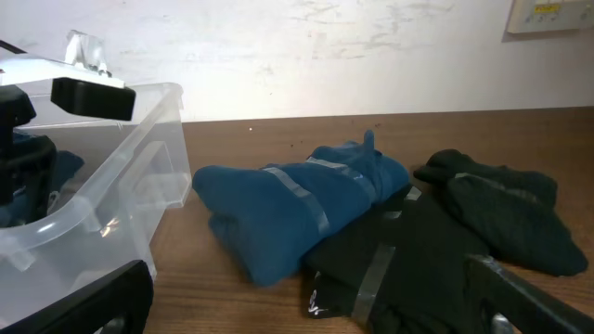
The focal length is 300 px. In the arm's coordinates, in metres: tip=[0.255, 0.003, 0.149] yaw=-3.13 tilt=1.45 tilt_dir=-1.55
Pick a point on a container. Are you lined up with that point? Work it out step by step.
Container: at (60, 250)
Going straight down, the gripper lands: below the image
Offset right in the image ≈ -0.145 m
Offset up in the image ≈ 0.064 m
Image right, in the arm's axes = (cos(yaw), sin(yaw)) = (cos(-3.13), sin(-3.13)) = (-1.000, -0.012)
Image up, in the arm's axes = (-sin(yaw), cos(yaw)) = (0.012, -1.000)
Move = offset right × image right + offset up × image up = -0.145 × (-1.000, -0.012) + 0.064 × (0.012, -1.000) = (0.146, -0.062) m
New position = tip + move = (0.255, 0.003) + (0.146, -0.062) = (0.401, -0.059) m
Length of the move = √(0.146² + (-0.062)²) = 0.159 m
Lined up (within 0.02 m)? 0.159 ≥ 0.02, so no
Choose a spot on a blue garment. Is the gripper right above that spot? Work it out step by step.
Blue garment: at (281, 205)
Going straight down, the gripper lands: below the image
Offset right in the image ≈ -0.017 m
Offset up in the image ≈ 0.144 m
Image right, in the arm's axes = (cos(yaw), sin(yaw)) = (cos(-3.13), sin(-3.13)) = (-1.000, -0.012)
Image up, in the arm's axes = (-sin(yaw), cos(yaw)) = (0.012, -1.000)
Move = offset right × image right + offset up × image up = -0.017 × (-1.000, -0.012) + 0.144 × (0.012, -1.000) = (0.019, -0.144) m
New position = tip + move = (0.255, 0.003) + (0.019, -0.144) = (0.274, -0.141) m
Length of the move = √(0.019² + (-0.144)²) = 0.145 m
Lined up (within 0.02 m)? 0.145 ≥ 0.02, so no
